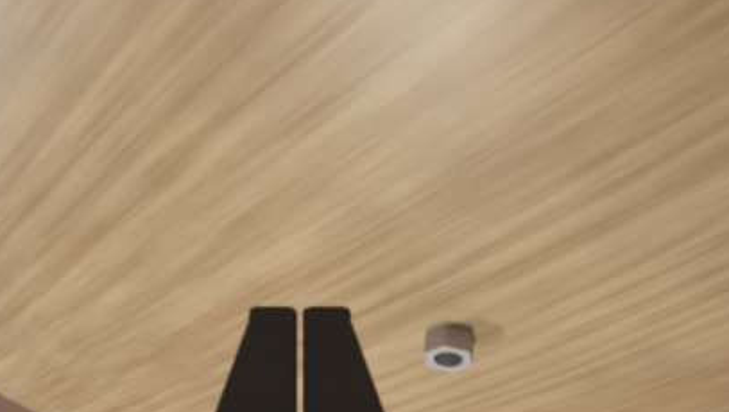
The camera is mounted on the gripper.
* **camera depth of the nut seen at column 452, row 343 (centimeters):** 32.2
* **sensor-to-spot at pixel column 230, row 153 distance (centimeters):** 26.4
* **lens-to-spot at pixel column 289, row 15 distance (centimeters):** 21.8
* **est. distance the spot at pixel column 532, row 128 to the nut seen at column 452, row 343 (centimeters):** 11.7
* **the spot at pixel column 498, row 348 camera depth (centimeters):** 33.6
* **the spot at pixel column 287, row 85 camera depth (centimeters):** 23.8
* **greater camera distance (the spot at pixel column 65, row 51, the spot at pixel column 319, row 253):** spot at pixel column 319, row 253
